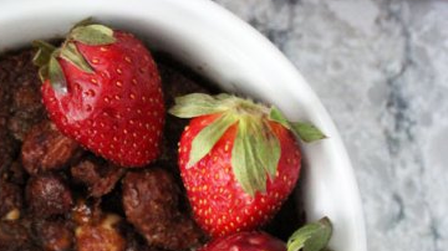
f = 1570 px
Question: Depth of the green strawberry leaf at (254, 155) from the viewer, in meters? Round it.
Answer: Around 0.26 m

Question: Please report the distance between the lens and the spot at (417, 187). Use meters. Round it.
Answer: Around 0.32 m

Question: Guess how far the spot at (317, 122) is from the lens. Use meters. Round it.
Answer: Around 0.27 m

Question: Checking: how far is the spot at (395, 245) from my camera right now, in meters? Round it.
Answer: Around 0.31 m

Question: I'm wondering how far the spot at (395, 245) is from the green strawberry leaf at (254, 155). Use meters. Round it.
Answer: Around 0.06 m

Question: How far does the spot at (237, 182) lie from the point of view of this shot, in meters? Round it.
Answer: Around 0.26 m

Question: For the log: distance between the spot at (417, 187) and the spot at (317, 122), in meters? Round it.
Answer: Around 0.06 m

